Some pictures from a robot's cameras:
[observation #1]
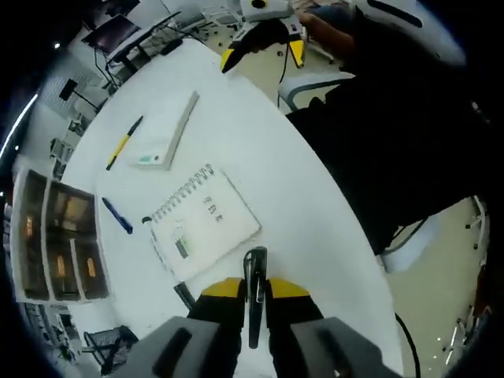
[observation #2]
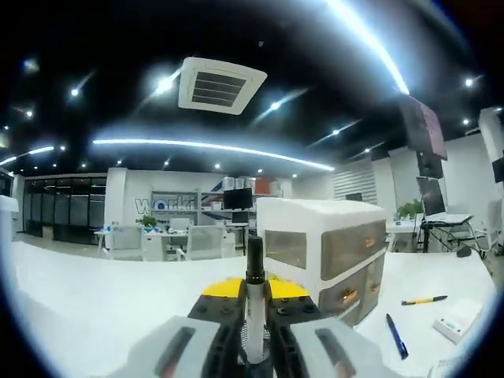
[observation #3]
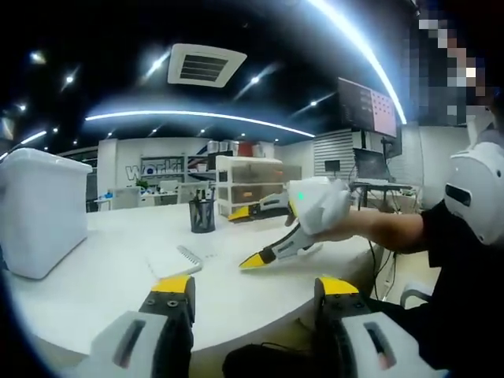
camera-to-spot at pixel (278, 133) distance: 552.8 cm
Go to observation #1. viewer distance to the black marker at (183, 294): 15.1 cm
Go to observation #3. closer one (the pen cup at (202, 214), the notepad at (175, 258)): the notepad
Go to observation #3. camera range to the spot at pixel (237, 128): 498.3 cm
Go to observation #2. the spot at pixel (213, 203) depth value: 493.2 cm
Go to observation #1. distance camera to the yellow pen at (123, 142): 25.1 cm
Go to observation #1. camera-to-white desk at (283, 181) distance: 16.6 cm
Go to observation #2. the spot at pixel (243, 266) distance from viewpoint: 73.2 cm
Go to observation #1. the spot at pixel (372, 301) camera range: 11.7 cm
